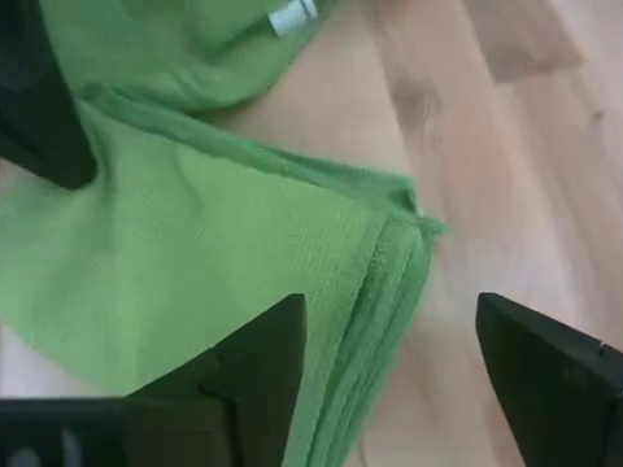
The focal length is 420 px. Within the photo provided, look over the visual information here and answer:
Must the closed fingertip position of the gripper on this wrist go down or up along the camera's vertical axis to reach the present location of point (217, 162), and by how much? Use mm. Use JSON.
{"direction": "up", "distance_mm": 46}

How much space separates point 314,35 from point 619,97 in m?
0.133

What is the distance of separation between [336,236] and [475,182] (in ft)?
0.204

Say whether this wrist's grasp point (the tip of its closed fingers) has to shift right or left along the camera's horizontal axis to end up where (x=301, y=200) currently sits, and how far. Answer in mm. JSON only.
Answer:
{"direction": "left", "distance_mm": 24}

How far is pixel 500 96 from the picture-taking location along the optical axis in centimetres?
16.9

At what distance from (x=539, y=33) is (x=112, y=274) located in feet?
0.651

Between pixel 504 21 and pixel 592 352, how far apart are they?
0.162m

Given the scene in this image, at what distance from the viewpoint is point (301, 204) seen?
5.99 inches

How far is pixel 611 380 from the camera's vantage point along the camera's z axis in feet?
0.192

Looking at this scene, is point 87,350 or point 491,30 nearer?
point 87,350

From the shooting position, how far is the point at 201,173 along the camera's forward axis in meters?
0.164

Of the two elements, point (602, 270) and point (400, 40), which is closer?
point (602, 270)

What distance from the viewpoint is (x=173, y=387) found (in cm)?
6.2

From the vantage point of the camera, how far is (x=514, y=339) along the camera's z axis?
0.083 m

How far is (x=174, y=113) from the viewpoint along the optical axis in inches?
7.17

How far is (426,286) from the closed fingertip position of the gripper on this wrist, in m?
0.053

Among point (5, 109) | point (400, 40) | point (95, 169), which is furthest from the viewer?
point (400, 40)

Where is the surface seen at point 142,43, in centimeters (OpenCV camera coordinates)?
(-7.6, -8.6, 19.8)

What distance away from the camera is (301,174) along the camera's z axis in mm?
163

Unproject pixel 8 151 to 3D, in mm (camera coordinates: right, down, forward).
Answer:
(-98, -27, 147)

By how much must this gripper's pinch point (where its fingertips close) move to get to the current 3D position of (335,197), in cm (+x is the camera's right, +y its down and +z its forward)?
(-1.2, -3.2, 4.4)

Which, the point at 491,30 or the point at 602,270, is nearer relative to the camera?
the point at 602,270

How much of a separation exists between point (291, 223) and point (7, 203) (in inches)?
4.31

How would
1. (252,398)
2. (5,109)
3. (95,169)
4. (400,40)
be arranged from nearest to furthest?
(252,398) < (5,109) < (95,169) < (400,40)

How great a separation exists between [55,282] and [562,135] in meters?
0.201

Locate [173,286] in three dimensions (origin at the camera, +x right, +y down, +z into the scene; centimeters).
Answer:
(-4.9, 1.9, 15.6)

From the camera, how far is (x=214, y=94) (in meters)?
0.186
